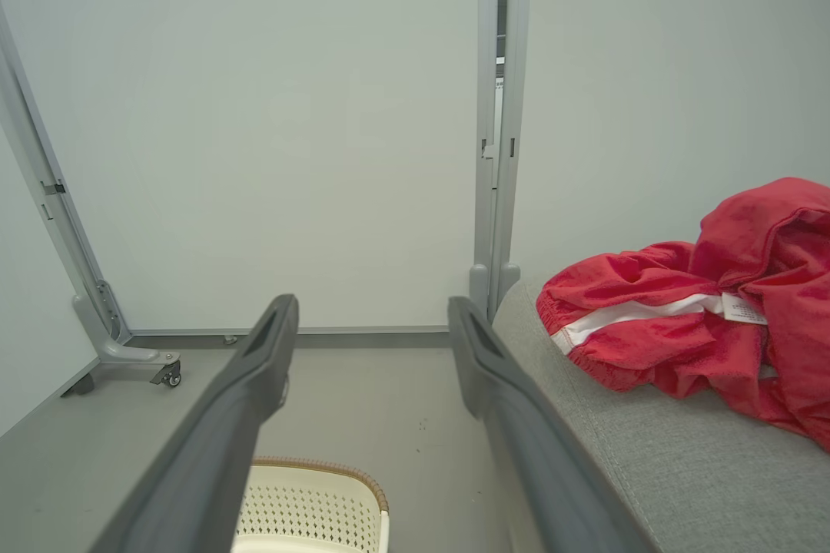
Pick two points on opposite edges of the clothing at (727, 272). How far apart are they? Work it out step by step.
Real size ≈ 16.2 cm
Edges: (690, 394), (754, 189)
Apparent size = √((754 − 690)² + (394 − 189)²) = 215 px
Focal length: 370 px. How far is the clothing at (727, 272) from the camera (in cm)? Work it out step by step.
Depth = focal length × real size ÷ apparent size = 370 × 16.2 ÷ 215 = 27.9 cm
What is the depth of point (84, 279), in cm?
100.3
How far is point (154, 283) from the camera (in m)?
1.064
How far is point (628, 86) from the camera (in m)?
0.687
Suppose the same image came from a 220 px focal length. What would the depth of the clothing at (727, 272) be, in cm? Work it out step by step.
Depth = focal length × real size ÷ apparent size = 220 × 16.2 ÷ 215 = 16.6 cm
